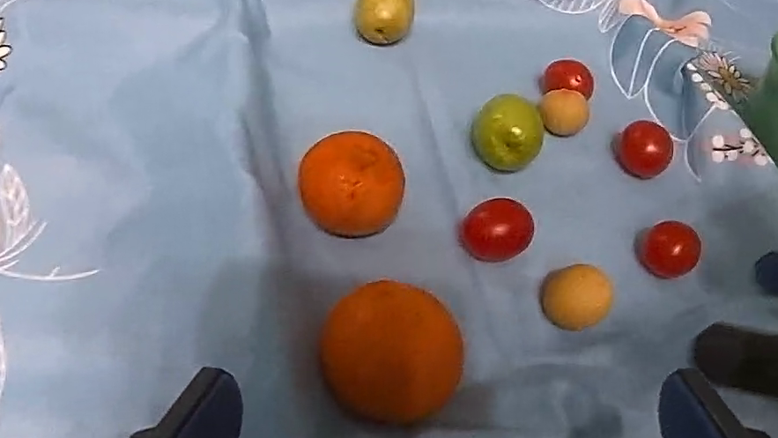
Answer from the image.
- In the camera image, which way should you move to go from the yellow-green fruit seen at (385, 8) toward the green fruit seen at (507, 131), left or right?
- Right
- In normalised coordinates running from -1 at the right edge to +1 at the left edge, is the green fruit seen at (507, 131)'s horizontal coordinate positive or negative?
- Negative
- When handing tools across in bottom-to-top image order, which of the yellow-green fruit seen at (385, 8) or the green fruit seen at (507, 131) passes over last?
- The yellow-green fruit
- Dragging the cloth seen at (48, 155) to the right in the image: toward the centre or away from the centre?
- Toward the centre
